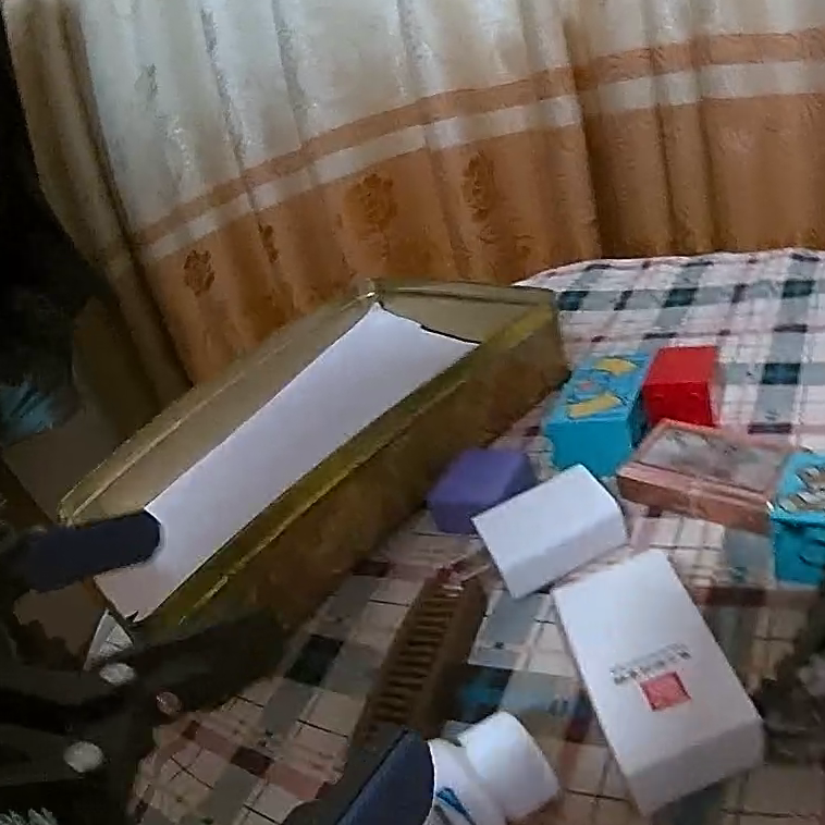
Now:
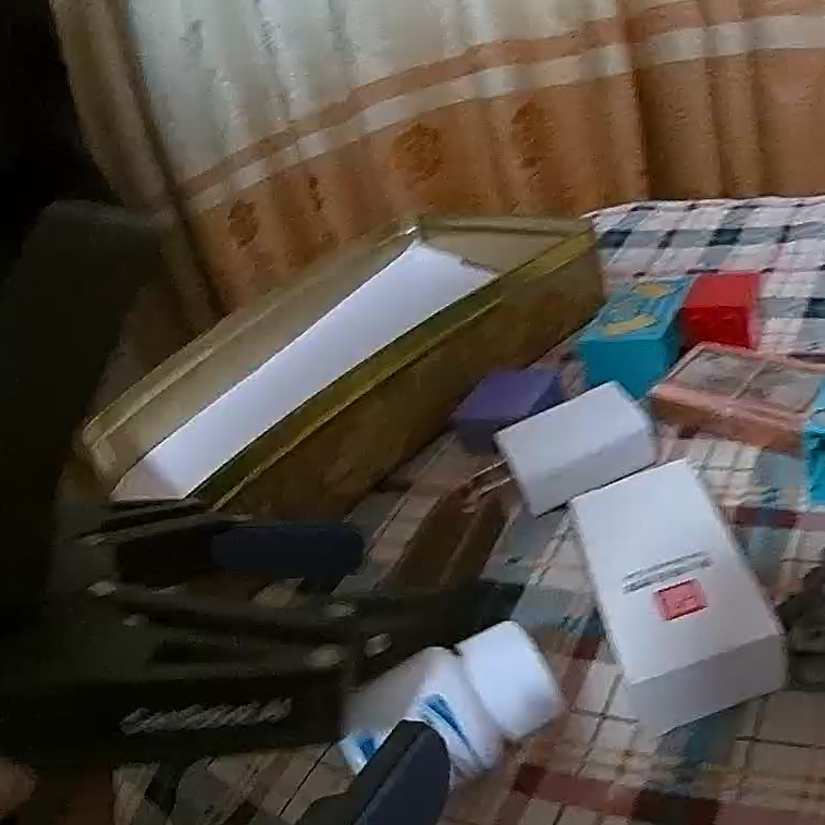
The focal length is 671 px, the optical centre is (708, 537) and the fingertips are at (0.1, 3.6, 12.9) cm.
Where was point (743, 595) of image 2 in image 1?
[723, 685]
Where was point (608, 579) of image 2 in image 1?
[596, 671]
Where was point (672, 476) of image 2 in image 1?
[649, 568]
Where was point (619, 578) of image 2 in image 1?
[606, 670]
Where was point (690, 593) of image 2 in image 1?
[673, 684]
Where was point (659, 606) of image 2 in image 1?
[645, 697]
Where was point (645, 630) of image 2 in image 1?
[635, 720]
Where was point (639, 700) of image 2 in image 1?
[631, 782]
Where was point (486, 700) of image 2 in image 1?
[488, 787]
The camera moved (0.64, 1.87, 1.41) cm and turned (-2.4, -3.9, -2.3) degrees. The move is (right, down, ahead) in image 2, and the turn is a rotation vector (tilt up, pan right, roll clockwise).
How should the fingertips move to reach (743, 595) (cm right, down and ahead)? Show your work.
In image 1: (723, 685)
Lens distortion: small
Without the rotation = (723, 685) rotated by (2.4, 3.9, 2.3) degrees = (763, 658)
Shift in y = 658 - 595 = 63 px
Pixels from centre = 658 - 537 = 121 px
Depth = (focal length * move down - pixels from centre * move ahead) / shift = (671 * 1.87 - 121 * 1.41) / 63 = (1254.77 - 170.61) / 63 = 1084.16 / 63 = 17.2 cm
Right of the camera = (x - centre x) * depth / focal length = (743 - 708) * 17.2 / 671 = 0.9 cm
Down from the camera = (y - centre y) * depth / focal length = (595 - 537) * 17.2 / 671 = 1.5 cm
From the fingertips = (right, down, depth) - fingertips = (0.9, 1.5, 17.2) - (0.1, 3.6, 12.9) = (0.8, -2.1, 4.3) cm
If I closed now, would that point be between the fingertips? no
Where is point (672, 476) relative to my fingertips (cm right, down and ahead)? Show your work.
In image 1: (649, 568)
Lens distortion: small
Without the rotation = (649, 568) rotated by (2.4, 3.9, 2.3) degrees = (694, 538)
Shift in y = 538 - 476 = 62 px
Pixels from centre = 538 - 537 = 1 px
Depth = (focal length * move down - pixels from centre * move ahead) / shift = (671 * 1.87 - 1 * 1.41) / 62 = (1254.77 - 1.41) / 62 = 1253.36 / 62 = 20.2 cm
Right of the camera = (x - centre x) * depth / focal length = (672 - 708) * 20.2 / 671 = -1.1 cm
Down from the camera = (y - centre y) * depth / focal length = (476 - 537) * 20.2 / 671 = -1.8 cm
From the fingertips = (right, down, depth) - fingertips = (-1.1, -1.8, 20.2) - (0.1, 3.6, 12.9) = (-1.2, -5.4, 7.3) cm
If I closed now, would that point be between the fingertips? no
